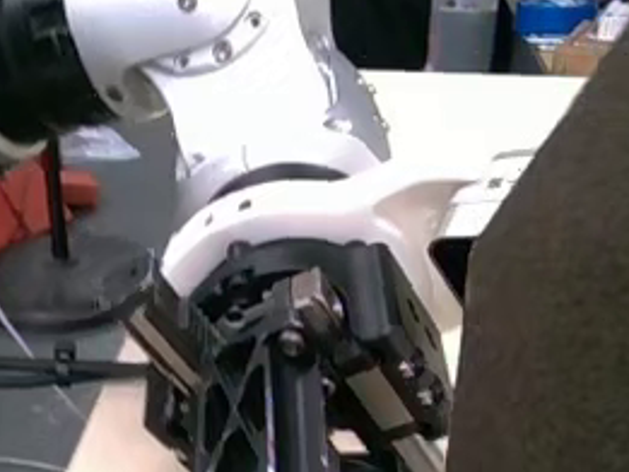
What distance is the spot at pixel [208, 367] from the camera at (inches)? 7.3 in
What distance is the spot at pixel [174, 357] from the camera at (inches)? 7.7 in
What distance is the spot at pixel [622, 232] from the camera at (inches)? 2.6 in
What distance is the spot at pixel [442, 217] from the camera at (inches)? 8.3 in
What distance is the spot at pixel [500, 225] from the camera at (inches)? 3.1 in
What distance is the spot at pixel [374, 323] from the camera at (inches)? 7.1 in
